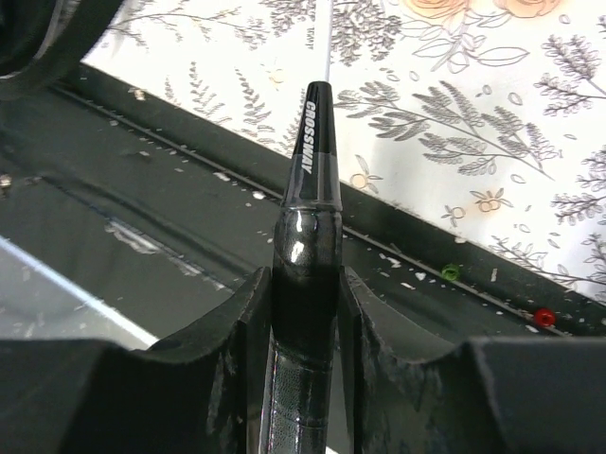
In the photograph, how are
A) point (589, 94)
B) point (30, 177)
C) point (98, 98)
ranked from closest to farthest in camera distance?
point (589, 94), point (98, 98), point (30, 177)

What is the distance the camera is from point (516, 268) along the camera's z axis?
180 millimetres

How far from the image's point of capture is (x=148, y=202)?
239mm

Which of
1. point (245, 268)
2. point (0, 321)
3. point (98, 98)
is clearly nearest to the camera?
point (245, 268)

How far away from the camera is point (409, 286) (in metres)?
0.19

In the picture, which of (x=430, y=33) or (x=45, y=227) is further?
(x=45, y=227)

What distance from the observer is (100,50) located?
0.782ft

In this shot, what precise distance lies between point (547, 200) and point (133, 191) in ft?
0.78

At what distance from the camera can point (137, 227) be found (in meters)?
0.24

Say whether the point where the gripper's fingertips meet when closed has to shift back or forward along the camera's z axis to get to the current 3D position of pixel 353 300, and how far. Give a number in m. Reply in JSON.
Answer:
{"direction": "back", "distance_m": 0.042}

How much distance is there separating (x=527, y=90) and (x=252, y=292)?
0.15 meters

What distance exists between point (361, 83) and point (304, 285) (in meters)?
0.12

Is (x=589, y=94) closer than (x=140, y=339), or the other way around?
(x=589, y=94)

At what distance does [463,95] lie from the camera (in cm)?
17.6

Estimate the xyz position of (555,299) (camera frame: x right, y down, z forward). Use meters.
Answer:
(0.121, 0.033, 0.179)

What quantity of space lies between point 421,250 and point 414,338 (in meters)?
0.12

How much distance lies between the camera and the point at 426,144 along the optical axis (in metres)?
0.18

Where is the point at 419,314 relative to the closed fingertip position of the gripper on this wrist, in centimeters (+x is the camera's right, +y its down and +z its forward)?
(6.1, 2.4, 4.4)

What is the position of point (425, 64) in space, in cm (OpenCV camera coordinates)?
(5.8, -8.1, 18.0)

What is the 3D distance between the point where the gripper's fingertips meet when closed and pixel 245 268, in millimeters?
81

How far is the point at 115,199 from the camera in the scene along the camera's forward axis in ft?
0.81

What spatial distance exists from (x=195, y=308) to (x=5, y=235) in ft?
0.57

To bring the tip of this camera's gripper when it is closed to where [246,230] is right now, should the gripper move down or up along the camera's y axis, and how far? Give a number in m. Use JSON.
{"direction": "up", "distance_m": 0.020}

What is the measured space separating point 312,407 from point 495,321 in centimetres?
10.7

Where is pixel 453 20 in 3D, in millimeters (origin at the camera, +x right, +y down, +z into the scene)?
(69, -100, 174)

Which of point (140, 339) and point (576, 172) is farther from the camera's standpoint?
point (140, 339)

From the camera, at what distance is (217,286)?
227mm
